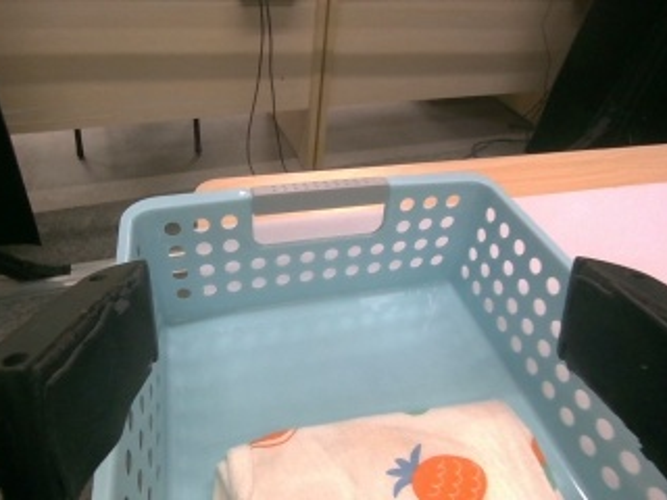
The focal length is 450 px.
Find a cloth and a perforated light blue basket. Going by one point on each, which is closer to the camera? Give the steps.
Cloth: pixel (455, 453), depth ≈ 21.3 cm
Perforated light blue basket: pixel (330, 326), depth ≈ 28.1 cm
Comparison: 21.3 < 28.1
Answer: cloth
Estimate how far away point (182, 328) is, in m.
0.27
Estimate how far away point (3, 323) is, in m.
1.04
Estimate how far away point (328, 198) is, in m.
0.26
